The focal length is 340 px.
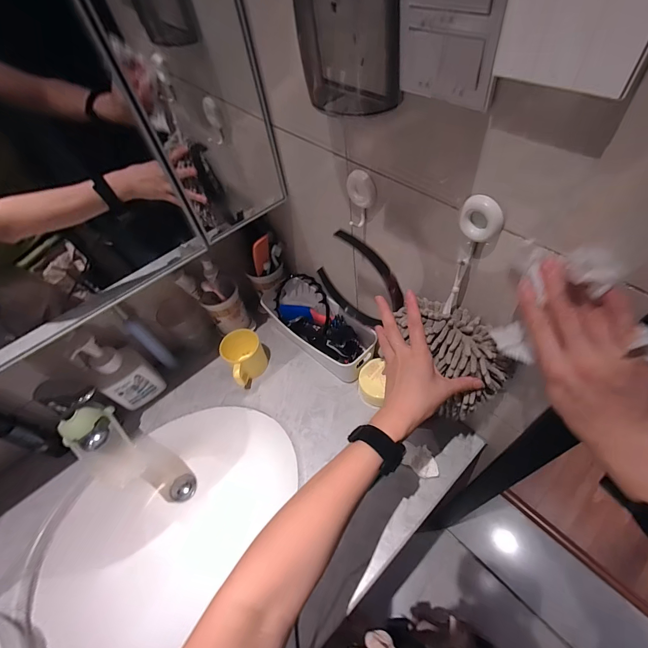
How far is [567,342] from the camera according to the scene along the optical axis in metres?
0.27

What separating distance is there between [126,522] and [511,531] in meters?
1.21

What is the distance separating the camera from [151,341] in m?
0.70

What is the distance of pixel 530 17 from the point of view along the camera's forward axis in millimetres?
207

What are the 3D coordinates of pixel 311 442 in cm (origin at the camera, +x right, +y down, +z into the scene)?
(-2.0, 22.2, 60.3)

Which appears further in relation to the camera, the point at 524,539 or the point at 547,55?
the point at 524,539

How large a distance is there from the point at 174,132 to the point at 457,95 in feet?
2.22

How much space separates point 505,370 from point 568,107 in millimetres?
265

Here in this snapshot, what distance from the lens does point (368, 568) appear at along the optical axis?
18.48 inches

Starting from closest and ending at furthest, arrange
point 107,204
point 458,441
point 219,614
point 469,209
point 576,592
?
point 219,614 → point 469,209 → point 458,441 → point 107,204 → point 576,592

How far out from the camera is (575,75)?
20.1 centimetres

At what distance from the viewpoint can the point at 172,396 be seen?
709 mm

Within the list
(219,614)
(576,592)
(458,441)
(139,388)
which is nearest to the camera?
(219,614)

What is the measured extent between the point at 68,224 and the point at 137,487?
55.0 cm

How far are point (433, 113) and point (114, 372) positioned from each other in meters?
0.63

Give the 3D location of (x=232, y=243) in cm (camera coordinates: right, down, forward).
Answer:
(-17.1, -14.8, 67.5)

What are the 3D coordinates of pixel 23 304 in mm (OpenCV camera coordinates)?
(-735, -38, 903)

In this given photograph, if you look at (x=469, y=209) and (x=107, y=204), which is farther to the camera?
(x=107, y=204)

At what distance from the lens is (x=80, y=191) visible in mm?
691

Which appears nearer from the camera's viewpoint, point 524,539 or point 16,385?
point 16,385

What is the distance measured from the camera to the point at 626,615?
0.91 meters

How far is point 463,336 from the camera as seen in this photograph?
1.271ft
